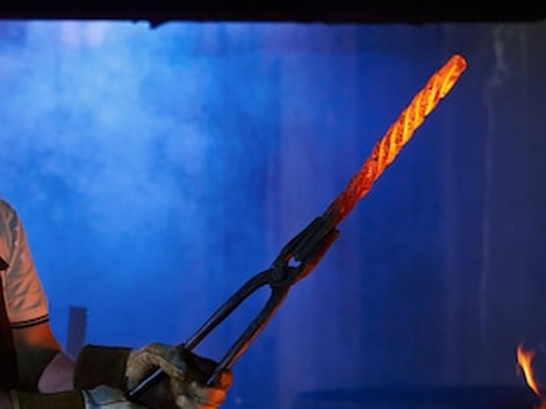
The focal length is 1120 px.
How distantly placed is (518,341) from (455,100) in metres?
2.50

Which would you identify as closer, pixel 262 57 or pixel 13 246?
pixel 13 246

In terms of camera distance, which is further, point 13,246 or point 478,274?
point 478,274

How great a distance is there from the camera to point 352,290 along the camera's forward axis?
11.4 m

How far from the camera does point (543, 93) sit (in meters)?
8.57

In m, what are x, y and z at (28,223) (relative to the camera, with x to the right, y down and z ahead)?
(-2.55, 0.20, 11.55)

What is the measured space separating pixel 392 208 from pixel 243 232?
5.70ft

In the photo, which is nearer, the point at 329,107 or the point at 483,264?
the point at 483,264

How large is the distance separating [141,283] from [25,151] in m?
1.89

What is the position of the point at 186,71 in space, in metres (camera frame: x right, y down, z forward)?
(-0.92, -1.43, 12.03)

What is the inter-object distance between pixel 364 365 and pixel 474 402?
5.69 meters

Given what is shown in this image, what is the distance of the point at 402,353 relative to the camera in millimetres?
11107

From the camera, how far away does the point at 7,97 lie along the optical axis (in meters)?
11.4

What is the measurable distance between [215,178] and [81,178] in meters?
1.43

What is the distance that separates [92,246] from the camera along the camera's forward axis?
38.7 feet

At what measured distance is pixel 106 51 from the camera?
11.8m

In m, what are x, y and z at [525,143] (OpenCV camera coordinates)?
(1.96, -0.48, 8.94)

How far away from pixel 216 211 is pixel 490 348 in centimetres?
357

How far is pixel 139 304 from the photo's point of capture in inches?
473

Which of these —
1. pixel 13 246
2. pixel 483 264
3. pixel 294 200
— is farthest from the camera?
pixel 294 200

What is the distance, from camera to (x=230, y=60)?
12.2 meters

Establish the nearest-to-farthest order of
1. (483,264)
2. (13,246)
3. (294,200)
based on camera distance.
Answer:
(13,246) → (483,264) → (294,200)

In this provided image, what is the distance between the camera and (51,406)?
2.37m
